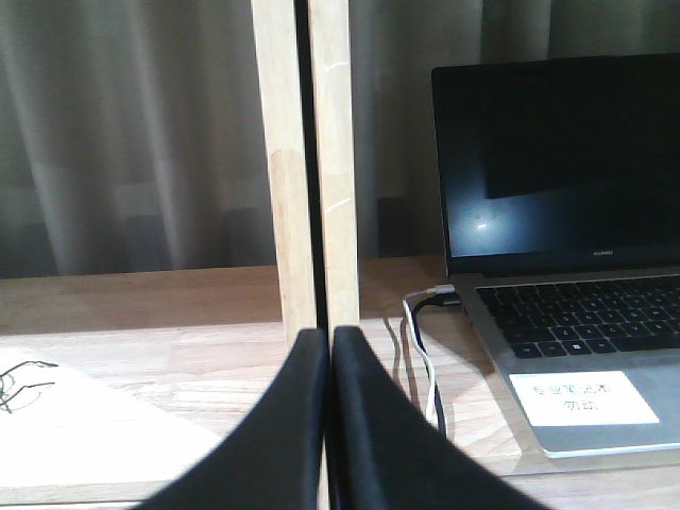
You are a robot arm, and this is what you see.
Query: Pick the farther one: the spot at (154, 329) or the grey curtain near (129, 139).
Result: The grey curtain near (129, 139).
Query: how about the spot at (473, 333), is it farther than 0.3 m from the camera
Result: Yes.
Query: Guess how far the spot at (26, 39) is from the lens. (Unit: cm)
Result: ~56.7 cm.
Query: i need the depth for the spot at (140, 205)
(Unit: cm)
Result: ~64.7 cm.
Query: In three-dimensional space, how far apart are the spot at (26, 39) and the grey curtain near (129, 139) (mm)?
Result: ~145 mm.
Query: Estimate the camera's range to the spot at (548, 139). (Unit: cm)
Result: ~52.4 cm.
